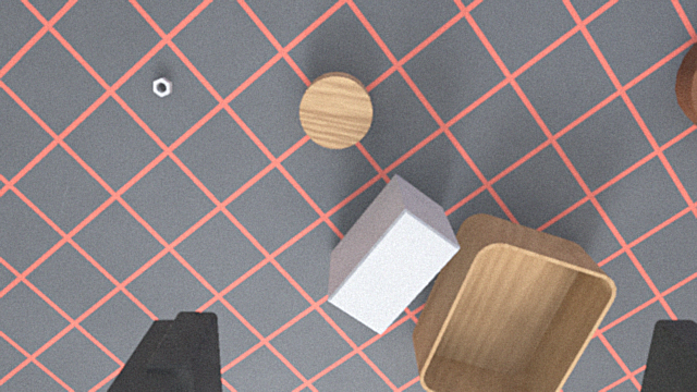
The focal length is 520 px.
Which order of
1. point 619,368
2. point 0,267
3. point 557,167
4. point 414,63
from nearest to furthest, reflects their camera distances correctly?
point 414,63 → point 557,167 → point 0,267 → point 619,368

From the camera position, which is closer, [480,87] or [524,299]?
[480,87]

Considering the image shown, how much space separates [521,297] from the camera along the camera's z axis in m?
0.364

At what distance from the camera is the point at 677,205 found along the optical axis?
1.123 ft

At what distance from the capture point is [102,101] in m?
0.320

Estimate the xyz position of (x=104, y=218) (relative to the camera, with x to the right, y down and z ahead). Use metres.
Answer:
(-0.162, 0.015, 0.347)

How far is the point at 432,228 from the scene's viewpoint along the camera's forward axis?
0.283m

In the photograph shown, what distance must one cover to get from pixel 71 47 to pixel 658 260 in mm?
401

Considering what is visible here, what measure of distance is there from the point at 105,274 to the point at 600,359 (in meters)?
0.362

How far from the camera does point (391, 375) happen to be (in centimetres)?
39.1

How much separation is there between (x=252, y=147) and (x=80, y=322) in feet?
0.609

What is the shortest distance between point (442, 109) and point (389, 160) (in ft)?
0.150

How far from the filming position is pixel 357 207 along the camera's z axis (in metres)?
0.344

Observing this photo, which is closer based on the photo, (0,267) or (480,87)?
(480,87)

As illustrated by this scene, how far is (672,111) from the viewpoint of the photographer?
0.321 m

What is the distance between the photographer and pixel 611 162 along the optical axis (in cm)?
33.2

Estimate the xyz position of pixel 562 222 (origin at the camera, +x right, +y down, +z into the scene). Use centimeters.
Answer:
(14.2, 1.8, 34.7)
